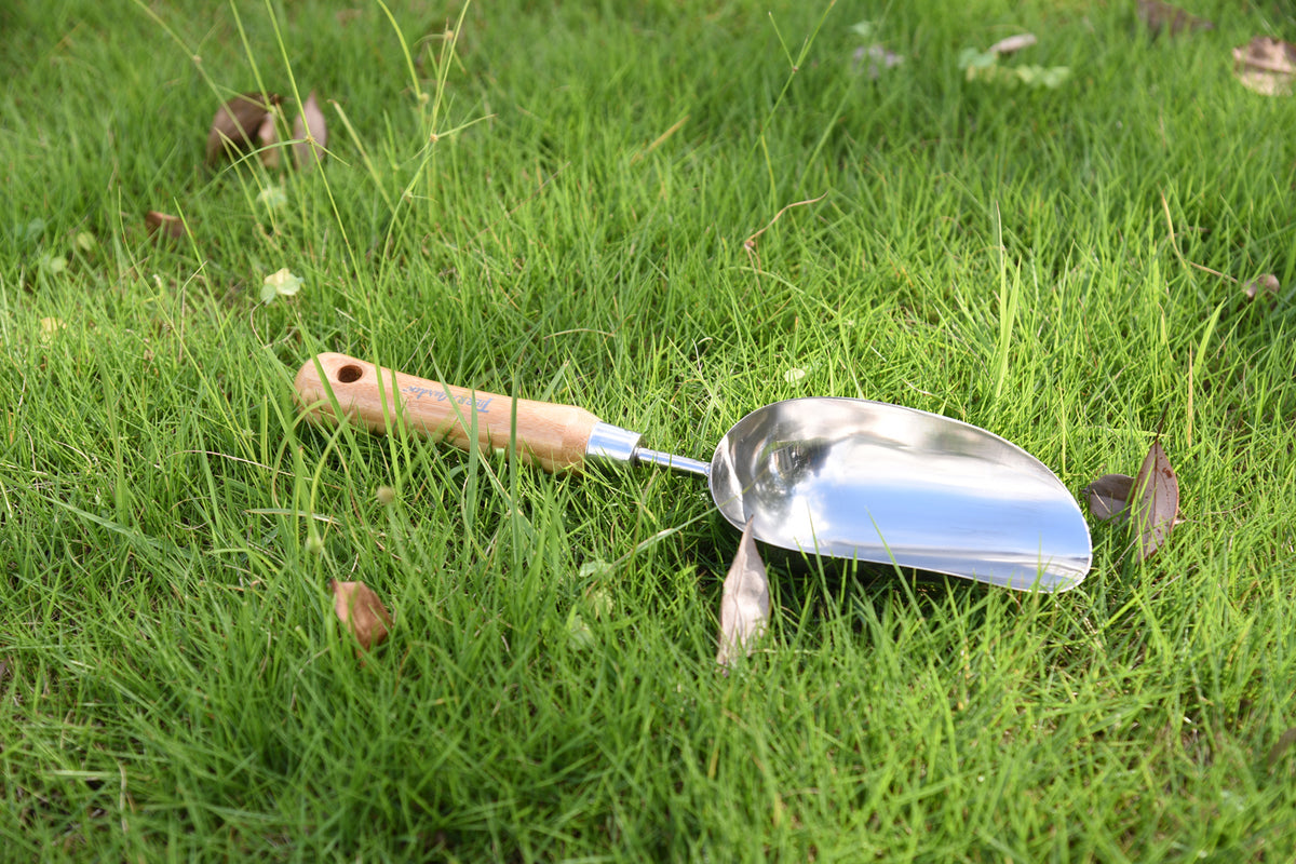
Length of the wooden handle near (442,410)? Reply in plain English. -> Around 119 millimeters, longest side.
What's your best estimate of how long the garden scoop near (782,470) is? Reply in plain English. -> I'd put the garden scoop near (782,470) at 314 millimeters.
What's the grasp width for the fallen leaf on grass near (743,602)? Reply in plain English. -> Just about 17 millimeters.
